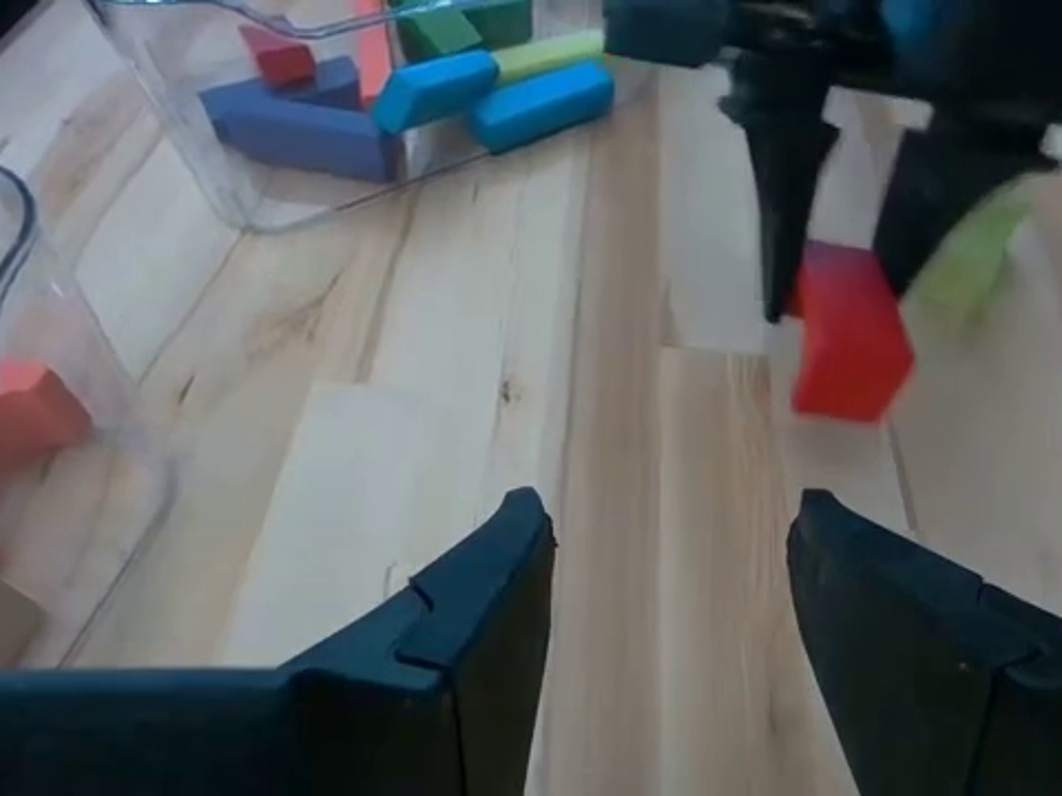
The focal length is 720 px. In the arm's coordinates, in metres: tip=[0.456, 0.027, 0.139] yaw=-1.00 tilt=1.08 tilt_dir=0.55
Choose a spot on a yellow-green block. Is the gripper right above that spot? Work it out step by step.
Yellow-green block: at (529, 58)
Going straight down, the gripper lands at: (625, 761)
Offset right in the picture: about -0.046 m
Offset up in the picture: about 0.317 m
Picture right, in the arm's axes = (cos(yaw), sin(yaw)) = (cos(-1.00), sin(-1.00)) = (0.540, -0.841)
Picture up, in the arm's axes = (-sin(yaw), cos(yaw)) = (0.841, 0.540)
Move = offset right * picture right + offset up * picture up = -0.046 * (0.540, -0.841) + 0.317 * (0.841, 0.540) = (0.242, 0.210) m
Target = tip + move = (0.456, 0.027) + (0.242, 0.210) = (0.698, 0.237) m
Distance to move = sqrt(0.242^2 + 0.210^2) = 0.320 m
Lined up (within 0.02 m)? 0.320 >= 0.02, so no
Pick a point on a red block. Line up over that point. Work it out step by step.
Red block: at (857, 354)
Going straight down, the gripper lands at: (625, 761)
Offset right in the picture: about 0.070 m
Offset up in the picture: about 0.100 m
Picture right, in the arm's axes = (cos(yaw), sin(yaw)) = (cos(-1.00), sin(-1.00)) = (0.540, -0.841)
Picture up, in the arm's axes = (-sin(yaw), cos(yaw)) = (0.841, 0.540)
Move = offset right * picture right + offset up * picture up = 0.070 * (0.540, -0.841) + 0.100 * (0.841, 0.540) = (0.122, -0.005) m
Target = tip + move = (0.456, 0.027) + (0.122, -0.005) = (0.578, 0.022) m
Distance to move = sqrt(0.122^2 + (-0.005)^2) = 0.122 m
Lined up before the move (within 0.02 m)? 0.122 >= 0.02, so no
